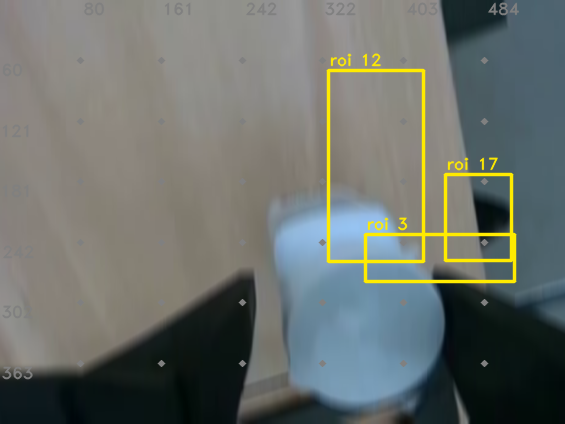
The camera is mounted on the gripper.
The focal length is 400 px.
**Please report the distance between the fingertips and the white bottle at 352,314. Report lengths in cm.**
2.2 cm.

